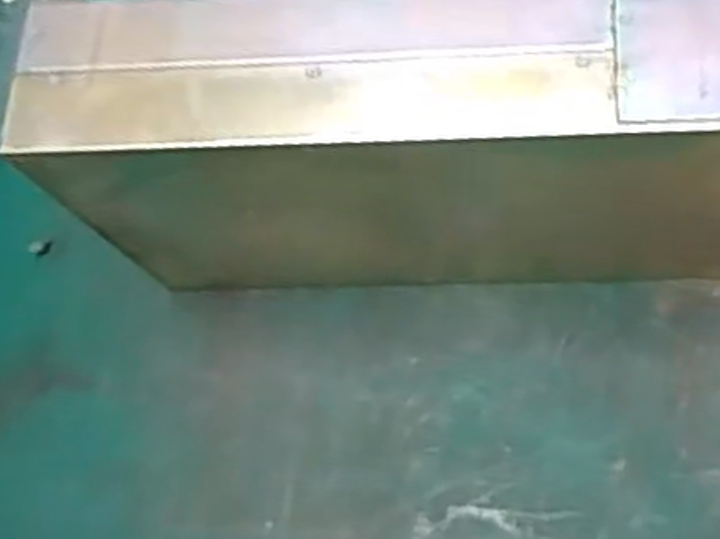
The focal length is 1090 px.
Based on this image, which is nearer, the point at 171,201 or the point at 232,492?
the point at 171,201

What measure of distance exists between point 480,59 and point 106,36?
18.3 centimetres

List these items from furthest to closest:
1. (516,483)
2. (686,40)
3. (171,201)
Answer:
(516,483) > (171,201) > (686,40)

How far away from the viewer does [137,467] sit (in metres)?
0.686

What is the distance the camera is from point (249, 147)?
0.507m

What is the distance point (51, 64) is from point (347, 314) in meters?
0.239

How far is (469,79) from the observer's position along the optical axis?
0.489m

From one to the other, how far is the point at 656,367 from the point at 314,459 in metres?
0.209

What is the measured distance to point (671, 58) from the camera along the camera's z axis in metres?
0.471

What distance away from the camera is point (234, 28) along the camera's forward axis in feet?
1.725

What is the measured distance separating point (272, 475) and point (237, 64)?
262 millimetres

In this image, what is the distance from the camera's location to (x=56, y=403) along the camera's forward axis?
714 millimetres

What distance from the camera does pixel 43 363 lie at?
2.382ft

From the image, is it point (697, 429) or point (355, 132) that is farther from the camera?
point (697, 429)

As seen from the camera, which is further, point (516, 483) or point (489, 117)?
point (516, 483)

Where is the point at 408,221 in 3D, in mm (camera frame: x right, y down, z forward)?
(27, -26, 592)

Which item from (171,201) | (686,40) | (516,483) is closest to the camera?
(686,40)

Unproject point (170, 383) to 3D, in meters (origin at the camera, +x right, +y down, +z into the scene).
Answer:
(-0.114, 0.069, 0.702)

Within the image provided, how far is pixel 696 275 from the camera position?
64.0 cm

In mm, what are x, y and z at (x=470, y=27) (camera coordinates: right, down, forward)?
(51, -112, 496)

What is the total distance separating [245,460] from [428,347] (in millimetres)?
125

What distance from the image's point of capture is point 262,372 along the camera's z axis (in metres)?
0.692

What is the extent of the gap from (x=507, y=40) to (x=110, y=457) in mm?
364
